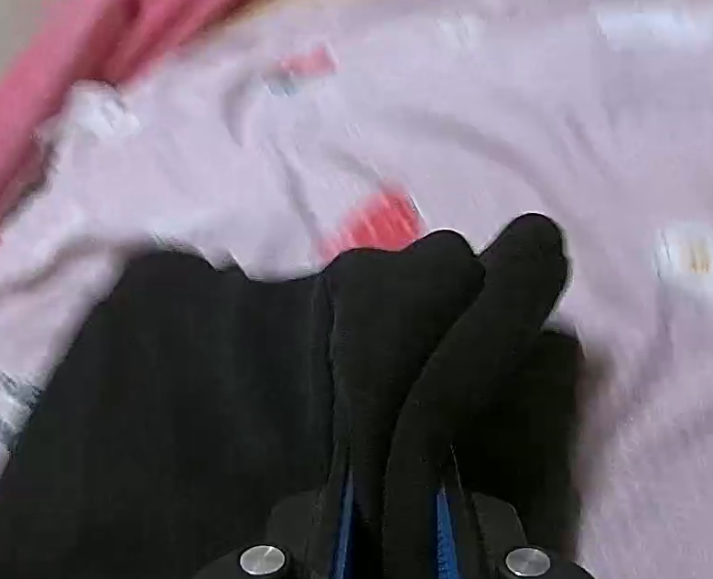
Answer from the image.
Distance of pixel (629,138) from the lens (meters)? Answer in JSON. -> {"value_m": 0.228}
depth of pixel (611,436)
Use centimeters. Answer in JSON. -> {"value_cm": 15.0}
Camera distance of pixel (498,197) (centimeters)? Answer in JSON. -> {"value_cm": 24.0}
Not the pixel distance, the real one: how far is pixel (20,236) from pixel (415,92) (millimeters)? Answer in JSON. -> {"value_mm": 472}
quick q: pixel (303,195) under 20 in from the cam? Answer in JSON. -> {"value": true}
